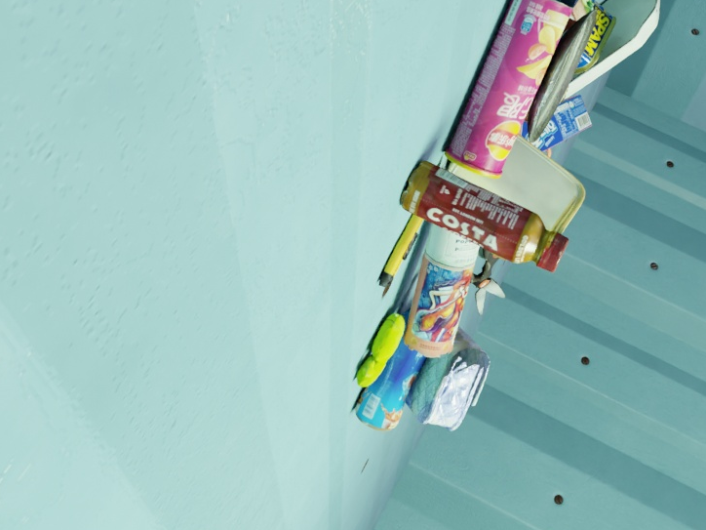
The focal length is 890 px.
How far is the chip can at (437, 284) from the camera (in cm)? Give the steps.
Edges: (454, 233), (425, 357)
Physical size across the view ~ 16.5 cm
Size in pixels = sqrt((454 - 425)**2 + (357 - 233)**2) = 127 px
Distance from the camera = focal length * physical size / size in pixels = 890 * 16.5 / 127 = 115.6 cm
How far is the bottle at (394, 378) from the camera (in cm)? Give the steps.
Edges: (409, 348), (369, 427)
Physical size across the view ~ 12.6 cm
Size in pixels = sqrt((409 - 369)**2 + (427 - 348)**2) = 89 px
Distance from the camera = focal length * physical size / size in pixels = 890 * 12.6 / 89 = 126.0 cm
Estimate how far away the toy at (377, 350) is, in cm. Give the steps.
Edges: (399, 313), (362, 388)
Physical size across the view ~ 10.9 cm
Size in pixels = sqrt((399 - 362)**2 + (388 - 313)**2) = 84 px
Distance from the camera = focal length * physical size / size in pixels = 890 * 10.9 / 84 = 115.5 cm
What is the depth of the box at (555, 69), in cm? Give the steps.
Edges: (585, 13), (532, 136)
Physical size across the view ~ 18.1 cm
Size in pixels = sqrt((585 - 532)**2 + (136 - 13)**2) = 134 px
Distance from the camera = focal length * physical size / size in pixels = 890 * 18.1 / 134 = 120.2 cm
